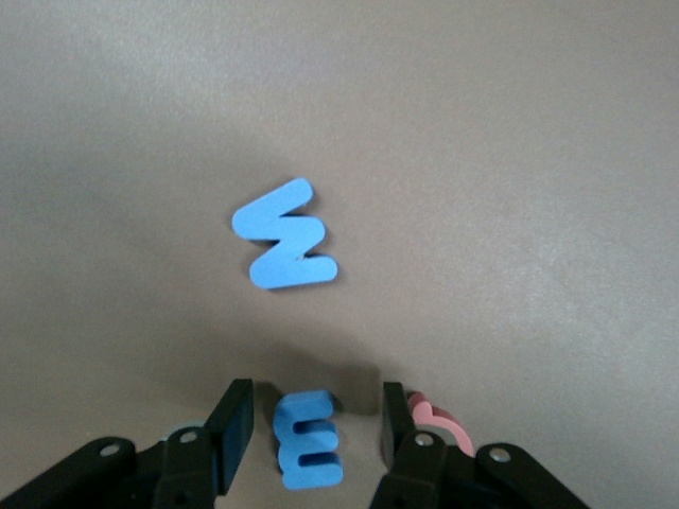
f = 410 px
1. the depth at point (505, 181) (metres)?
about 0.154 m
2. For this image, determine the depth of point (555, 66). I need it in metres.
about 0.150 m
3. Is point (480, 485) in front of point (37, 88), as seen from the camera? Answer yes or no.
yes
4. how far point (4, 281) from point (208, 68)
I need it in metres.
about 0.113 m
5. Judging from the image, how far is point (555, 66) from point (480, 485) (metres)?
about 0.143 m
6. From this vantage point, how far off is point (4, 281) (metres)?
about 0.156 m
